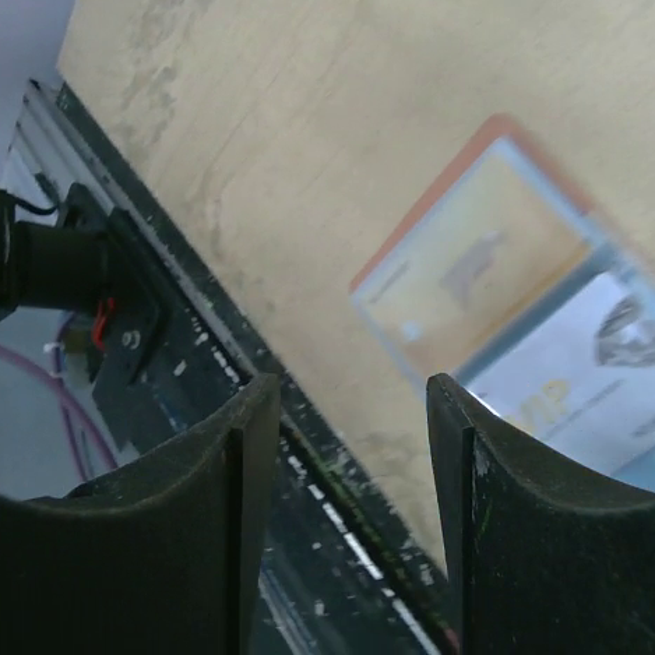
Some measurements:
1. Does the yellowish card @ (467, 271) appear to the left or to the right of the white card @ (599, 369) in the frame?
left
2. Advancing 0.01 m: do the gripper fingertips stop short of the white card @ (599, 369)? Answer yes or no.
yes
